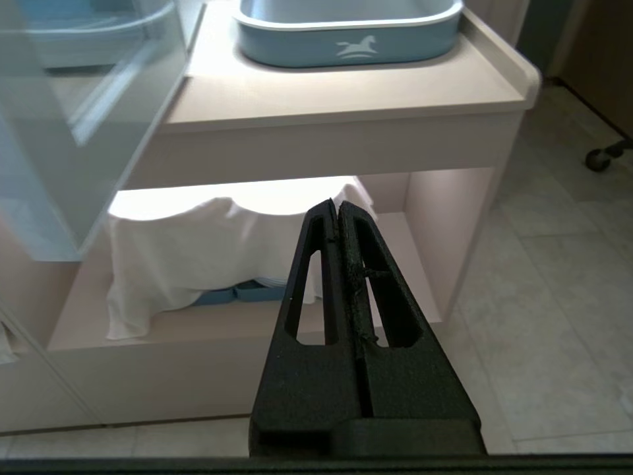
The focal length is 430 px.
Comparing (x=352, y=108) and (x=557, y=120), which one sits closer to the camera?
(x=352, y=108)

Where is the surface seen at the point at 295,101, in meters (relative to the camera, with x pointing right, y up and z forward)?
(-0.027, 0.172, 0.542)

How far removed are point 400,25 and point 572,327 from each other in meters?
1.16

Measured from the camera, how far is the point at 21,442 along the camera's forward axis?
109.0 centimetres

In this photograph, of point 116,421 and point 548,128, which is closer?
point 116,421

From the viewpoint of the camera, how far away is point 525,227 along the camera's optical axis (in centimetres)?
161.8

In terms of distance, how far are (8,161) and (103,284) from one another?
30.21 inches

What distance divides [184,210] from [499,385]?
98.5 centimetres

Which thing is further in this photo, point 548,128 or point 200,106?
point 548,128

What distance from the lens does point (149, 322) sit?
0.88 meters

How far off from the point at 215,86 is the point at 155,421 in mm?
931

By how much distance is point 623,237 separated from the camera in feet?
5.22

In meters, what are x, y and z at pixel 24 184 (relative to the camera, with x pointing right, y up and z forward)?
(-0.191, 0.035, 0.272)

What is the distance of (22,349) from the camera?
843mm

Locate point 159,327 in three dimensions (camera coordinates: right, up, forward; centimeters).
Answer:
(-32.5, -18.6, 87.6)

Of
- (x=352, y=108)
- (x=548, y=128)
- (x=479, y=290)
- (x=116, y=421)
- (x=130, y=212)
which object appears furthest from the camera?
(x=548, y=128)

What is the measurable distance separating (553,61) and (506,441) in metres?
2.10

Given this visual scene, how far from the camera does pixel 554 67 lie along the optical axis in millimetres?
2395

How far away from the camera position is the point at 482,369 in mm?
1248

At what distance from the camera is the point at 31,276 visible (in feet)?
2.67

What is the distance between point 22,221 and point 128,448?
990mm

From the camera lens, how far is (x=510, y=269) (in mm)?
1490

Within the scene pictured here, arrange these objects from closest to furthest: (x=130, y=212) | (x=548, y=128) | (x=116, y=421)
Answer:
(x=130, y=212), (x=116, y=421), (x=548, y=128)
